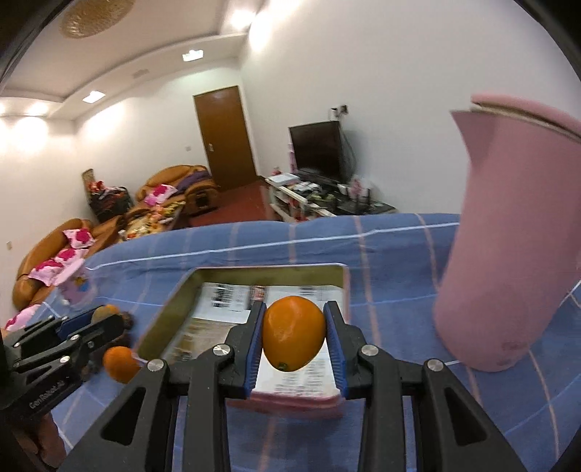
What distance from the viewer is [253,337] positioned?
3.42 inches

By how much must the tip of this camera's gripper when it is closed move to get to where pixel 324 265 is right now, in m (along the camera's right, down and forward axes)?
(0.033, -0.019, 0.111)

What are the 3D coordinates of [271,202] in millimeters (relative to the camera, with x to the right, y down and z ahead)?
(-247, -559, 2562)

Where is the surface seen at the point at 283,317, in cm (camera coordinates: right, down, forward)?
(-0.5, 3.2, 10.1)

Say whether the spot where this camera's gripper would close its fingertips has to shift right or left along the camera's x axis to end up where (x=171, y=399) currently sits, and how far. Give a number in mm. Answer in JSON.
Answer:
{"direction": "left", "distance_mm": 46}

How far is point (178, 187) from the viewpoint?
122.60 inches

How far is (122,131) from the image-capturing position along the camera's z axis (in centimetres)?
282.8

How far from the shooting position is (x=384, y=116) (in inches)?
40.24

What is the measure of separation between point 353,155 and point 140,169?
3.862 meters

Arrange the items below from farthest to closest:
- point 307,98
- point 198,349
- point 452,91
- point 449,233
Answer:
point 307,98
point 452,91
point 449,233
point 198,349

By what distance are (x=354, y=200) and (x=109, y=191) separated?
12.862ft

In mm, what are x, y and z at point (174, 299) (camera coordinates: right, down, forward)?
(-142, 59, 238)

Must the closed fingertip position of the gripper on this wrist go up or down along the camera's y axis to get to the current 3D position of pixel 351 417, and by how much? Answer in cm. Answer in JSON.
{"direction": "down", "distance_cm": 9.5}

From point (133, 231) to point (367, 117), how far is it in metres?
2.091

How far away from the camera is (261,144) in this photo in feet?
11.429

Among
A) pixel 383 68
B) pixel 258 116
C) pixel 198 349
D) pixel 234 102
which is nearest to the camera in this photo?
pixel 198 349

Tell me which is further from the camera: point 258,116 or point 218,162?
point 218,162

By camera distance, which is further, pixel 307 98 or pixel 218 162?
pixel 218 162

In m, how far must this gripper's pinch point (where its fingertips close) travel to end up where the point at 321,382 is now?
0.089

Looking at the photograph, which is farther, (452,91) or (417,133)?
(417,133)

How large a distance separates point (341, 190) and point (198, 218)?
7.886ft

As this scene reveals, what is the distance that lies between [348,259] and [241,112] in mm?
4425

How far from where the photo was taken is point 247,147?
13.063 feet

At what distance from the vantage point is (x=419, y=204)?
1.046 meters

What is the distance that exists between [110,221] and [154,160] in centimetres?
142.7

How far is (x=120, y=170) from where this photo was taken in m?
3.088

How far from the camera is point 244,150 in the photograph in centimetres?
399.4
